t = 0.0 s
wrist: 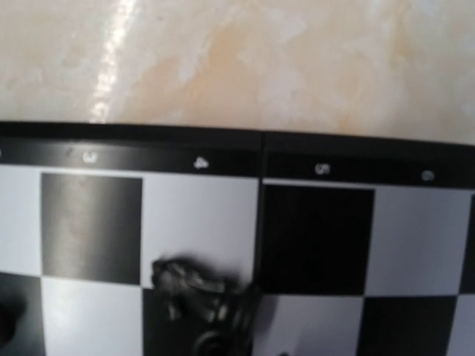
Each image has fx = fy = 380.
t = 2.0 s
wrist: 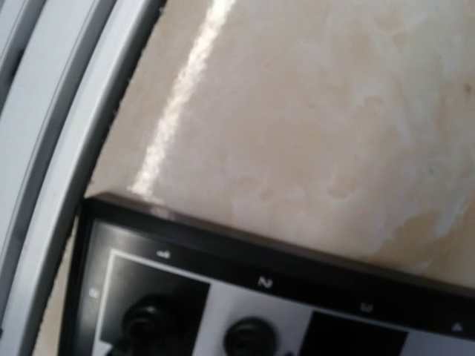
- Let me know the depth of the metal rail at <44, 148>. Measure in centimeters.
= 13
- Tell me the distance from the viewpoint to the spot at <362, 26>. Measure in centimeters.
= 12
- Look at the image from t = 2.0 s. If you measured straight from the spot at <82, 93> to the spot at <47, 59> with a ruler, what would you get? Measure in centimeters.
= 2
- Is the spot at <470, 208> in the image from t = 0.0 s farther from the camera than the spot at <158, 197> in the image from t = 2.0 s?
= No
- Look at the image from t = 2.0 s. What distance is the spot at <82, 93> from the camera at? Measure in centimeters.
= 13
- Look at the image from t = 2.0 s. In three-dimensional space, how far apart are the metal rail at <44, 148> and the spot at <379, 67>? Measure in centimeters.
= 12
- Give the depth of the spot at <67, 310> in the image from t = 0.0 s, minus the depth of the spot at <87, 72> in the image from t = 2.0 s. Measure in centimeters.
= -2
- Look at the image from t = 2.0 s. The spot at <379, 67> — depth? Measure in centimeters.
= 12
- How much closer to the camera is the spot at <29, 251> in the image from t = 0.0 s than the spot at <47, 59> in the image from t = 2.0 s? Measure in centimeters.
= 2
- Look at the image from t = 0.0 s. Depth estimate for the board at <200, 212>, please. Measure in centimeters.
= 10
